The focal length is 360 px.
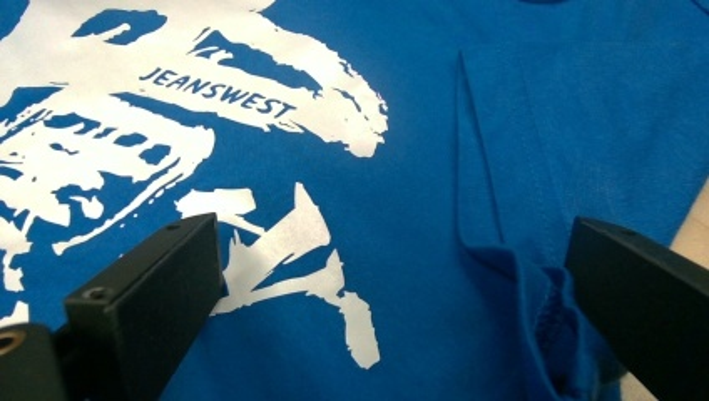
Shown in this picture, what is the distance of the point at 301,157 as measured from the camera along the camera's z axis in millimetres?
112

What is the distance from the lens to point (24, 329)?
0.05 m

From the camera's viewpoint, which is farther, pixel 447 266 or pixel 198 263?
pixel 447 266

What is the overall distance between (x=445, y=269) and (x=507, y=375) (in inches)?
1.14

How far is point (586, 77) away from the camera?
11.4 cm

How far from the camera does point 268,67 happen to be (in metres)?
0.13

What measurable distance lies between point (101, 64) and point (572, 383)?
0.17 meters

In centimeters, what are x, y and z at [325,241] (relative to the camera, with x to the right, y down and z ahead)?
(-0.8, 1.1, 10.0)

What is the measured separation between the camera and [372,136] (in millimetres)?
116

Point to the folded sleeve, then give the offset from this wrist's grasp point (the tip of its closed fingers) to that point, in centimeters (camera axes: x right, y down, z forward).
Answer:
(502, 218), offset (3.2, -0.2, -1.4)

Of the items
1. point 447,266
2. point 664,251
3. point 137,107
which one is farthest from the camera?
point 137,107

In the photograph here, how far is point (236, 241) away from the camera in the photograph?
10.0cm

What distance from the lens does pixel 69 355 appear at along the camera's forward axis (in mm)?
50

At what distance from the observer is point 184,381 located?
0.246 ft

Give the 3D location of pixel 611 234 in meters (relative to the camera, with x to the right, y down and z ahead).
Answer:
(0.049, 0.007, 0.069)

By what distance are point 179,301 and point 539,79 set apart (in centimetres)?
12.5

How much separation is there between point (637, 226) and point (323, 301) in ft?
0.26

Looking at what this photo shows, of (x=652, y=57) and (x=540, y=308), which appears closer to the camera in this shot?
(x=540, y=308)
